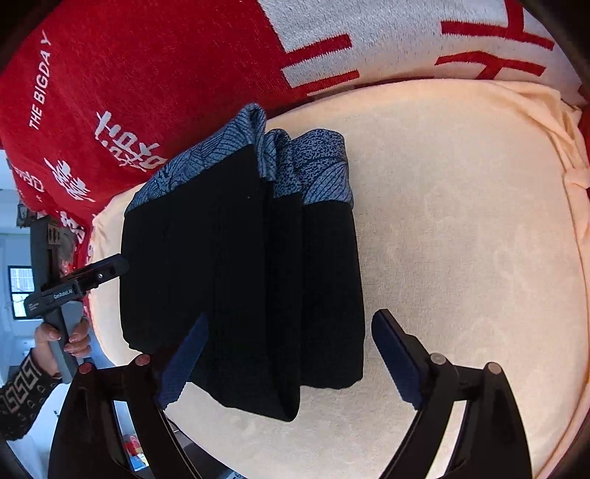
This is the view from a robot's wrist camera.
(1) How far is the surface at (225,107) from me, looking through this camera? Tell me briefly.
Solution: 7.3 inches.
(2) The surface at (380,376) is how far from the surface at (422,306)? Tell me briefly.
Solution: Around 2.0 inches, point to point.
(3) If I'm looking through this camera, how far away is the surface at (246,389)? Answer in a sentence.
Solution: I'd say 4.2 inches.
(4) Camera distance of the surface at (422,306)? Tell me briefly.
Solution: 4.4 inches from the camera.
